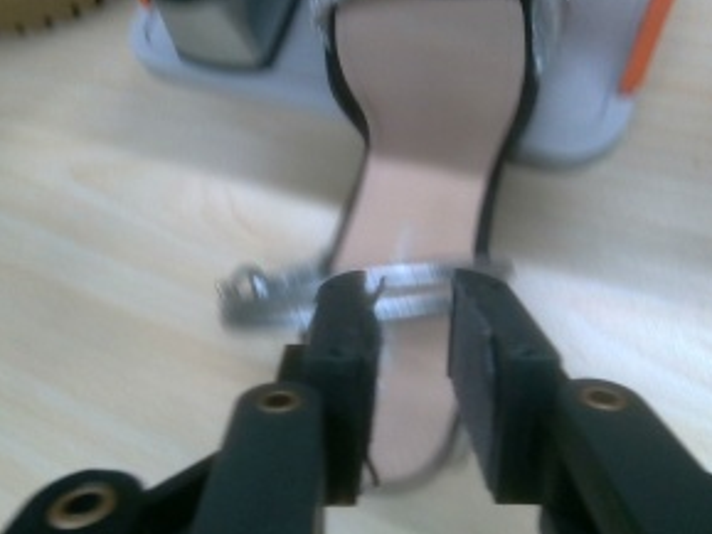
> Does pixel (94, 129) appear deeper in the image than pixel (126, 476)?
yep
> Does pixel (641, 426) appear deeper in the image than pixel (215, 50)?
nope
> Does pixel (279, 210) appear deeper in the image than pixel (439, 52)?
yep
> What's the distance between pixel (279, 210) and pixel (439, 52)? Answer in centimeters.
10 centimeters
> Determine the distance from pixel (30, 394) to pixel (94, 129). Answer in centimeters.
13 centimeters
